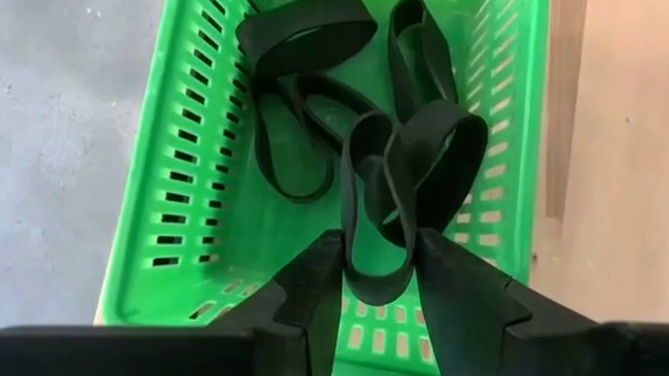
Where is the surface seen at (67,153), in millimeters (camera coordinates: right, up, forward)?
(-764, 98, 1145)

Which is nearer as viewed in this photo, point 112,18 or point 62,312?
point 62,312

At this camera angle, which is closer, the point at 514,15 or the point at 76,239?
the point at 514,15

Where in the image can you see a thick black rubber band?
[382,231]

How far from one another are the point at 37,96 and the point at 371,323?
1.418m

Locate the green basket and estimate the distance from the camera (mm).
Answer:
(200, 140), 139 mm

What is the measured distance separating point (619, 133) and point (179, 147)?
16.6cm

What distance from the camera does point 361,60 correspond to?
0.167 m

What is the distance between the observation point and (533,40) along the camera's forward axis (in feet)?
0.355

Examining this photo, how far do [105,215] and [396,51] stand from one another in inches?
45.67

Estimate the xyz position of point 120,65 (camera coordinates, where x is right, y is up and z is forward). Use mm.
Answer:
(-624, 359, 1157)

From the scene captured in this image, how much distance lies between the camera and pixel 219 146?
0.149 m

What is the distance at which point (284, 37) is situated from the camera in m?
0.143

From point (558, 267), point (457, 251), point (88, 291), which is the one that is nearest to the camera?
point (457, 251)

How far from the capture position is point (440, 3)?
0.161 metres

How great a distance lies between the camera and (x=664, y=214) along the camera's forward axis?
146 mm

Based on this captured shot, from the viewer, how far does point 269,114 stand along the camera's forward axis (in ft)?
0.548

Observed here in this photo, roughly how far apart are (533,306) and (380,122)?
78 millimetres

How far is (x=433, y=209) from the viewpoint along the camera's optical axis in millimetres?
126
